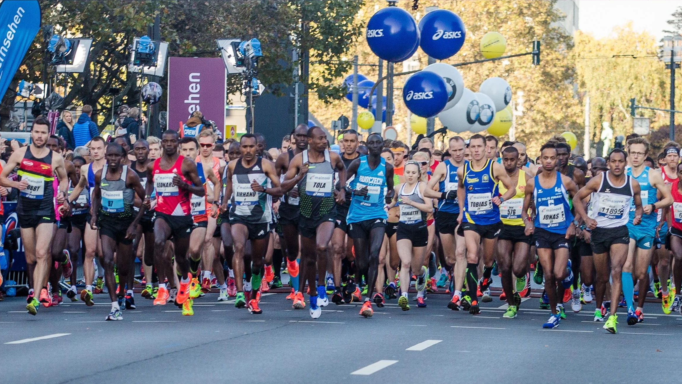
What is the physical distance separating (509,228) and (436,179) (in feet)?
5.96

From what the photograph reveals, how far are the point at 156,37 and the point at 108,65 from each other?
839cm

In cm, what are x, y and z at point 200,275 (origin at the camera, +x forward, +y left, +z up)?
(2115, 198, -119)

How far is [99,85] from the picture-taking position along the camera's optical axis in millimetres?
40959

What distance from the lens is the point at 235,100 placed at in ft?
211

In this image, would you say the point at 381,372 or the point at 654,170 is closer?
the point at 381,372

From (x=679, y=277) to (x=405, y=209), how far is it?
11.9 ft

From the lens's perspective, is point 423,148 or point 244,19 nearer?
point 423,148

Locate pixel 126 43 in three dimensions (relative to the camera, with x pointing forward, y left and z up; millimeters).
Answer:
(39542, 5685, 3940)

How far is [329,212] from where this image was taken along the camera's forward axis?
17.2m

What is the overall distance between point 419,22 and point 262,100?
30.8m

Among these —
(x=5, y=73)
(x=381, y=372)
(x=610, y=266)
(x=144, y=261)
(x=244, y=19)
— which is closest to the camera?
(x=381, y=372)

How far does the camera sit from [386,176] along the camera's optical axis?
18359 mm

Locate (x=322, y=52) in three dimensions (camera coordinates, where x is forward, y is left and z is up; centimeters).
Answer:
(4764, 58, 446)

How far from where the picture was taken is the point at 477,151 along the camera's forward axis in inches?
691

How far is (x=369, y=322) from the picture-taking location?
52.2 ft

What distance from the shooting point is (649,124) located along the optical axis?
78303 millimetres

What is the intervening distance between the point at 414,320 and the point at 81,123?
1130 cm

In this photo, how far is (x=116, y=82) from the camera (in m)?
40.7

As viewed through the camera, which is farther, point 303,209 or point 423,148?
point 423,148

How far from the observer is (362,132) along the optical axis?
65.1 meters

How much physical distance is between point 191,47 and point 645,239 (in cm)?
2529

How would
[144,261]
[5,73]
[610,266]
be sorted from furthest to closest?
[5,73]
[144,261]
[610,266]
